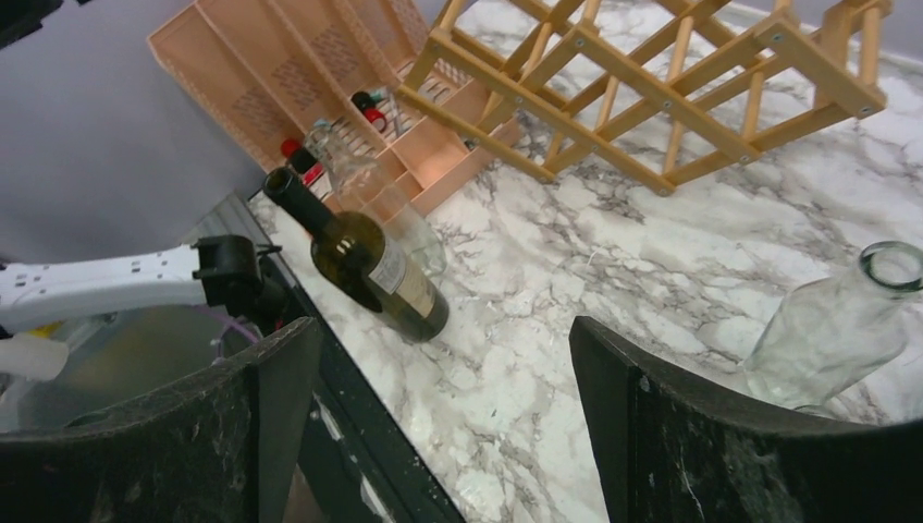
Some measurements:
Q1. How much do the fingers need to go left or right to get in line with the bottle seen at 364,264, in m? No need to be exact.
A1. Best guess: 0.09 meters left.

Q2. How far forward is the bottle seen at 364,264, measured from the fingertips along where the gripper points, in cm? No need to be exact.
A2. About 20 centimeters.

